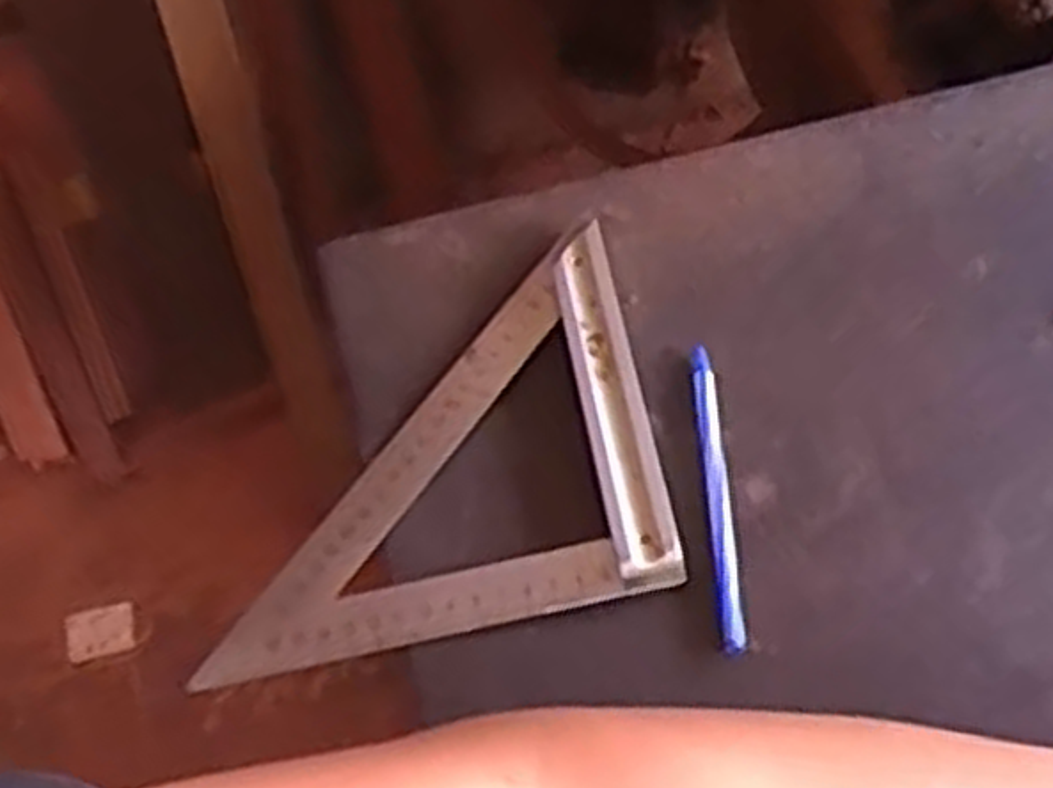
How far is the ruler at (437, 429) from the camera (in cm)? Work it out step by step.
Edge pixels: (186, 687), (688, 574)
True size parallel to the image plane ≈ 21.1 cm
Size in the image = sqrt((688 - 186)^2 + (687 - 574)^2) = 515 px
Focal length ≈ 1330 px
Distance = focal length * true size / size in the image = 1330 * 21.1 / 515 = 54.5 cm
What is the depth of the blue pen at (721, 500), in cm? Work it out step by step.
Edge pixels: (700, 345), (736, 654)
True size parallel to the image plane ≈ 12.5 cm
Size in the image = sqrt((736 - 700)^2 + (654 - 345)^2) = 311 px
Distance = focal length * true size / size in the image = 1330 * 12.5 / 311 = 53.5 cm
